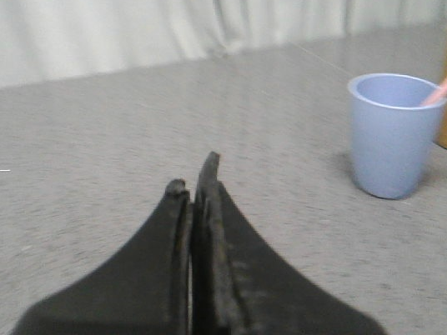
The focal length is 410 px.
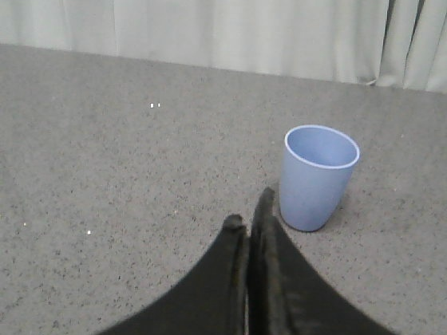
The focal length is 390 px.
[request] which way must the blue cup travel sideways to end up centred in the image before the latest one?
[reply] Left
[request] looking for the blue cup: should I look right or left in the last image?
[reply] Right
